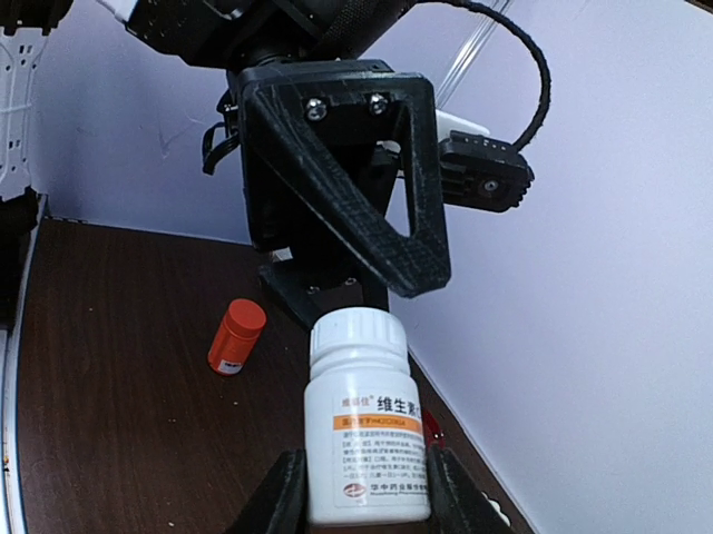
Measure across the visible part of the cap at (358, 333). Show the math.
True size: about 2.7 cm
Edges: (311, 337), (403, 330)
Apparent size = sqrt((403 - 311)^2 + (337 - 330)^2) = 92 px
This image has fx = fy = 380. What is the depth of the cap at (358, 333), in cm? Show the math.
Distance = focal length * true size / apparent size = 380 * 2.7 / 92 = 11.2 cm
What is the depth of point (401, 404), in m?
0.090
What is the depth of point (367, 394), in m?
0.088
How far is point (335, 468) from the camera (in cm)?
7.7
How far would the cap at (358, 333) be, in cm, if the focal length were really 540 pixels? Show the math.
Distance = focal length * true size / apparent size = 540 * 2.7 / 92 = 15.8 cm
